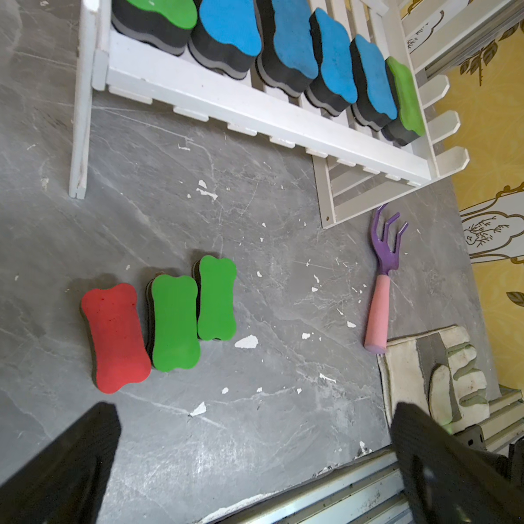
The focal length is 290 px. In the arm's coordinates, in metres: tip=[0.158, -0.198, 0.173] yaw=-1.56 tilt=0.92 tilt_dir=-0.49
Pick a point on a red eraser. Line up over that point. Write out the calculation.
Red eraser: at (122, 361)
Going straight down, the gripper lands at: (142, 381)
Gap right in the picture ≈ -0.016 m
Gap up in the picture ≈ 0.014 m
Picture right, in the arm's axes = (cos(yaw), sin(yaw)) = (cos(-1.56), sin(-1.56)) = (0.011, -1.000)
Picture up, in the arm's axes = (-sin(yaw), cos(yaw)) = (1.000, 0.011)
Move = gap right * picture right + gap up * picture up = -0.016 * (0.011, -1.000) + 0.014 * (1.000, 0.011) = (0.014, 0.016) m
Goal = tip + move = (0.158, -0.198) + (0.014, 0.016) = (0.172, -0.182) m
Distance to move = sqrt(0.014^2 + 0.016^2) = 0.021 m
Lined up before the move (within 0.02 m)? 0.021 >= 0.02, so no
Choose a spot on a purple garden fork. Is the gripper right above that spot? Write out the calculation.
Purple garden fork: at (390, 257)
Going straight down, the gripper lands at: (142, 381)
Gap right in the picture ≈ 0.347 m
Gap up in the picture ≈ 0.146 m
Picture right, in the arm's axes = (cos(yaw), sin(yaw)) = (cos(-1.56), sin(-1.56)) = (0.011, -1.000)
Picture up, in the arm's axes = (-sin(yaw), cos(yaw)) = (1.000, 0.011)
Move = gap right * picture right + gap up * picture up = 0.347 * (0.011, -1.000) + 0.146 * (1.000, 0.011) = (0.150, -0.345) m
Goal = tip + move = (0.158, -0.198) + (0.150, -0.345) = (0.308, -0.543) m
Distance to move = sqrt(0.150^2 + (-0.345)^2) = 0.376 m
Lined up (within 0.02 m)? 0.376 >= 0.02, so no
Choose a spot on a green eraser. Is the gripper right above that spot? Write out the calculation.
Green eraser: at (215, 271)
Going straight down, the gripper lands at: (142, 381)
Gap right in the picture ≈ 0.057 m
Gap up in the picture ≈ 0.086 m
Picture right, in the arm's axes = (cos(yaw), sin(yaw)) = (cos(-1.56), sin(-1.56)) = (0.011, -1.000)
Picture up, in the arm's axes = (-sin(yaw), cos(yaw)) = (1.000, 0.011)
Move = gap right * picture right + gap up * picture up = 0.057 * (0.011, -1.000) + 0.086 * (1.000, 0.011) = (0.087, -0.056) m
Goal = tip + move = (0.158, -0.198) + (0.087, -0.056) = (0.245, -0.254) m
Distance to move = sqrt(0.087^2 + (-0.056)^2) = 0.103 m
Lined up (within 0.02 m)? 0.103 >= 0.02, so no
